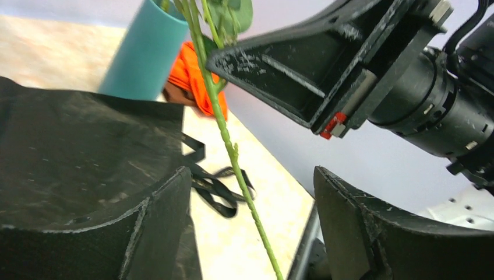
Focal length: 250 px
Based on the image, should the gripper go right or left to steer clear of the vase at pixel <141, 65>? Right.
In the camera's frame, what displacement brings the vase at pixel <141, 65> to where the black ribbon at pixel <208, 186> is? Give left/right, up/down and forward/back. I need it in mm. Right 93 mm / down 208 mm / forward 86 mm.
